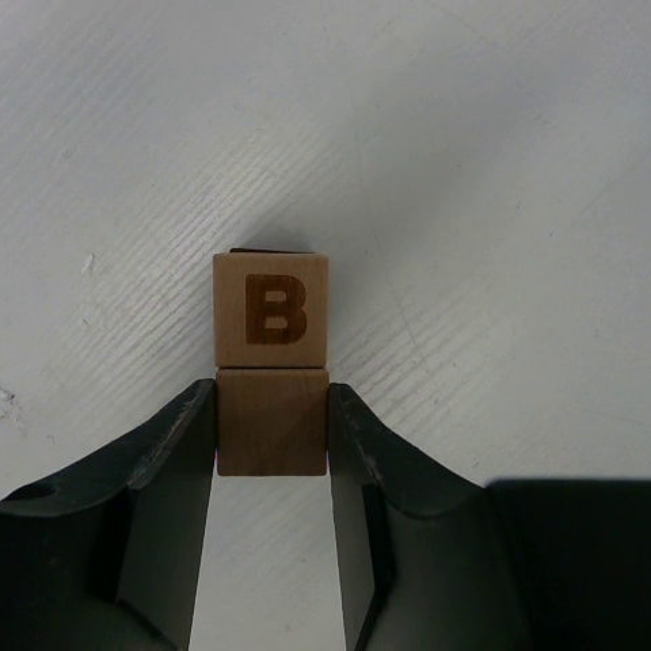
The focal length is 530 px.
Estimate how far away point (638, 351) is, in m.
0.205
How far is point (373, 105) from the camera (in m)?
0.187
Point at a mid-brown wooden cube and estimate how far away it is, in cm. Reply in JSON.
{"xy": [269, 410], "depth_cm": 13.8}
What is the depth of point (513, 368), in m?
0.204
